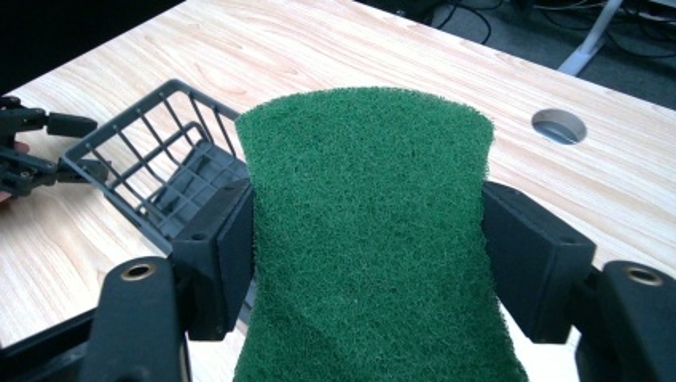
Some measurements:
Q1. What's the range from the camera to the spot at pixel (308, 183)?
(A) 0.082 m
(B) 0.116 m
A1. (A)

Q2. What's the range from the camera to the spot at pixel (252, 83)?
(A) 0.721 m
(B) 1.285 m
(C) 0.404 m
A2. (C)

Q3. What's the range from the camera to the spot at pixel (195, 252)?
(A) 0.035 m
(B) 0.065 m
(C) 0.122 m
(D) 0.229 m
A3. (B)

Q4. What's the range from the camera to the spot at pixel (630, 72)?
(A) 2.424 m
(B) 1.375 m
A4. (B)

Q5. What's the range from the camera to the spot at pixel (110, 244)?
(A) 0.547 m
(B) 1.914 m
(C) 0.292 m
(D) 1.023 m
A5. (C)

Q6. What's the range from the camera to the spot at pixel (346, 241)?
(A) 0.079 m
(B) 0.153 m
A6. (A)

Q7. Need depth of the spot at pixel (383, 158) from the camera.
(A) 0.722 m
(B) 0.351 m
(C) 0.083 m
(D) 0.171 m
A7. (C)

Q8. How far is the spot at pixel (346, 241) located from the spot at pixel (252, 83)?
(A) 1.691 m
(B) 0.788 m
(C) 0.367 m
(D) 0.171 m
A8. (C)

